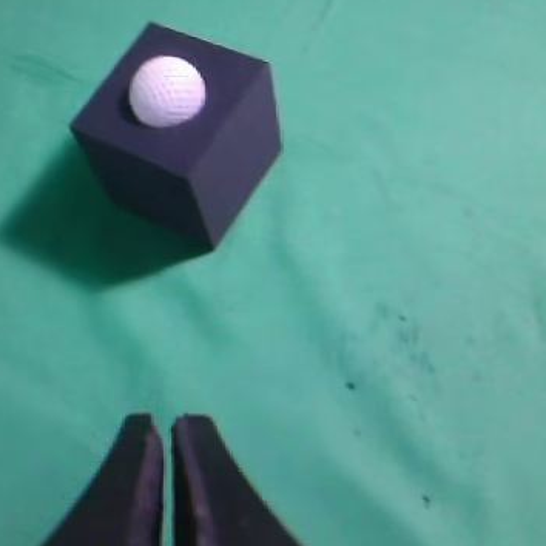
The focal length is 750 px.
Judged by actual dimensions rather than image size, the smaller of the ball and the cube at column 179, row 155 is the ball.
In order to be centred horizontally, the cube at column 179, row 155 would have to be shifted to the right.
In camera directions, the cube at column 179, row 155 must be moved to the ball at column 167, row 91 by 0.6 centimeters left, 3.3 centimeters up and 0.5 centimeters forward.
